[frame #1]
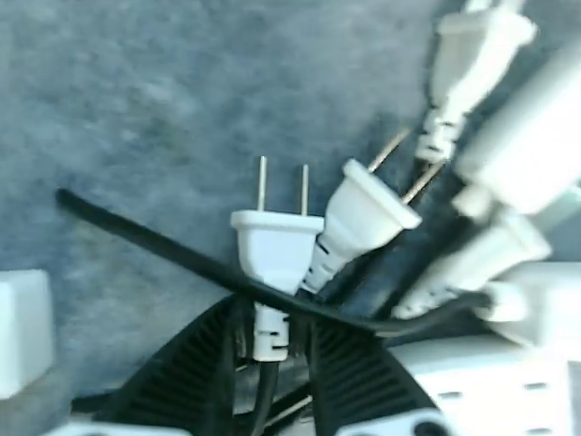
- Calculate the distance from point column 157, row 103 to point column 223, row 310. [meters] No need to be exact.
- 0.06 m
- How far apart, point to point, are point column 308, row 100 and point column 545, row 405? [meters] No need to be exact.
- 0.12 m
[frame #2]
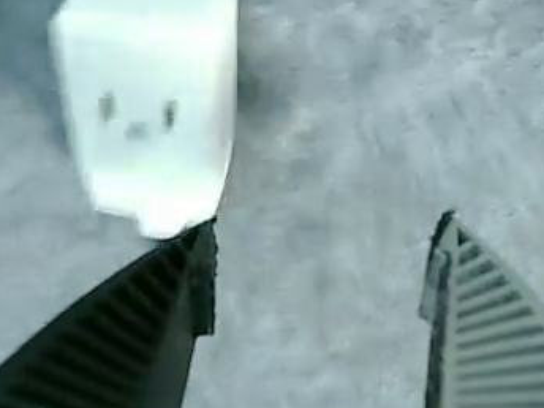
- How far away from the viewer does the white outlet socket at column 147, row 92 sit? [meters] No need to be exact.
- 0.17 m
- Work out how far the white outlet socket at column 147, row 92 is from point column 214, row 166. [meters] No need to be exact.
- 0.03 m
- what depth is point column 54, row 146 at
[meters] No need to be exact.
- 0.21 m
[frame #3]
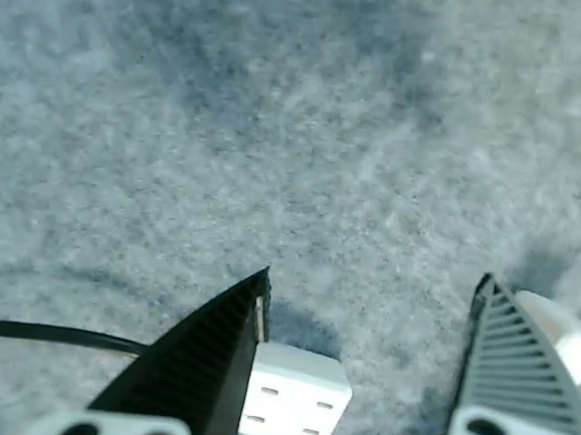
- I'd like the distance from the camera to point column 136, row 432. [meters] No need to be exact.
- 0.07 m
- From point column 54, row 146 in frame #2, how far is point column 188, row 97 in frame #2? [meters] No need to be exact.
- 0.06 m
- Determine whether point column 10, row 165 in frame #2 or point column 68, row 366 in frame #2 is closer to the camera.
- point column 68, row 366 in frame #2
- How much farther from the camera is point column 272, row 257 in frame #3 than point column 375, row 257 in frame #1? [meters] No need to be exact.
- 0.05 m
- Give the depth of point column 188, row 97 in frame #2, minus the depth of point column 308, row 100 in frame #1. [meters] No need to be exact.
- 0.04 m
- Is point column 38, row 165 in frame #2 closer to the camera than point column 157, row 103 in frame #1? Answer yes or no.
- no
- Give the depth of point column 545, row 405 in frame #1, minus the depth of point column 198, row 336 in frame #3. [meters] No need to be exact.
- 0.02 m
